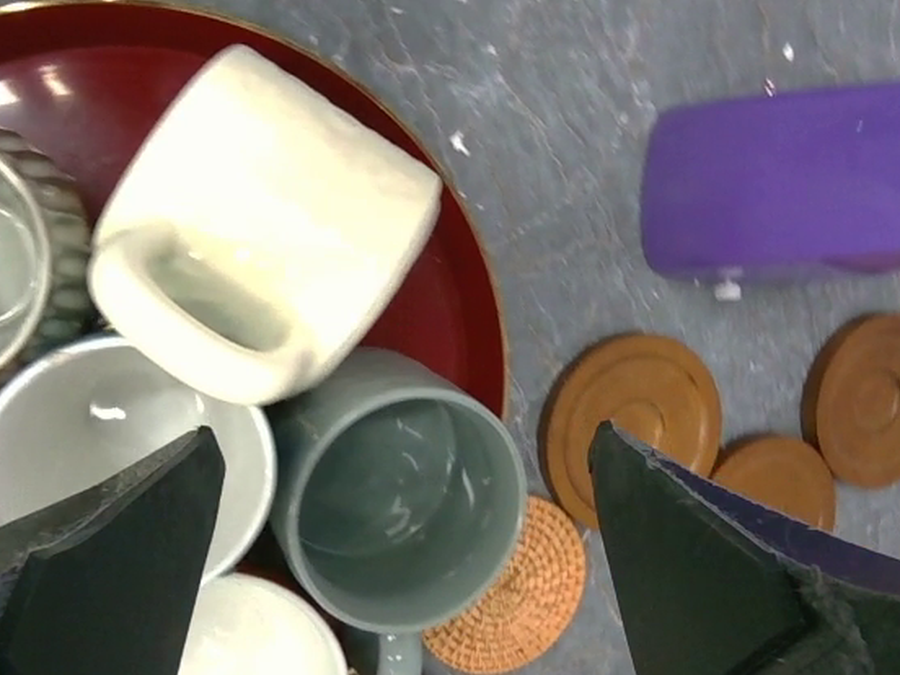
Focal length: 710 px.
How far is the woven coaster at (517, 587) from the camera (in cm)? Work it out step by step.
Real span ≈ 9.5 cm
Opposite edges: (463, 672), (575, 527)
Apparent span = √((575 - 463)² + (672 - 527)²) = 183 px
Distance from the camera = focal length · real span / apparent span = 710 · 9.5 / 183 = 36.9 cm
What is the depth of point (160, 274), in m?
0.204
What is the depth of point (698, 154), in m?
0.330
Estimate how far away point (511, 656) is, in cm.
37.2
